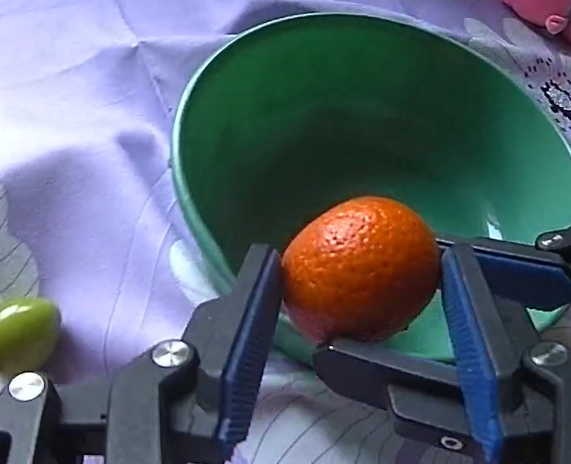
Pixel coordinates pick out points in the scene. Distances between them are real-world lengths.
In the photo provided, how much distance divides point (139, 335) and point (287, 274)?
0.11 metres

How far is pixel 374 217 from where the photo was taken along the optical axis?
0.12 metres

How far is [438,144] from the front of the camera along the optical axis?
0.980 ft

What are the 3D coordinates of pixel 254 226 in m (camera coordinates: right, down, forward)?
(-0.017, -0.003, 0.266)

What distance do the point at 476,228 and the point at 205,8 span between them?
0.25 meters

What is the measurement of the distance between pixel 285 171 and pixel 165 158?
7.0 cm

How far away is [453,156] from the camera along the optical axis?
29.6 cm

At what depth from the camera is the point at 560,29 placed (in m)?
0.45

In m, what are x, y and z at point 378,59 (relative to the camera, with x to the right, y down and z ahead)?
(0.055, -0.103, 0.282)

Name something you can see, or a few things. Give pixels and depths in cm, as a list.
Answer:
- orange (360,268): 10.8 cm

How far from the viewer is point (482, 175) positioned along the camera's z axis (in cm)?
28.6

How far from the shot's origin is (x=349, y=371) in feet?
0.36

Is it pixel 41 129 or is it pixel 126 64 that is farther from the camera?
pixel 126 64

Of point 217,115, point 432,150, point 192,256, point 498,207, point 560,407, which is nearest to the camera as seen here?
point 560,407

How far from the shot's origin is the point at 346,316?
11.0 centimetres

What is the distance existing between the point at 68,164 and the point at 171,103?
0.09m

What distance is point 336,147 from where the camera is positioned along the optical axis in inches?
11.91

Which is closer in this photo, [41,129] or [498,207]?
[41,129]
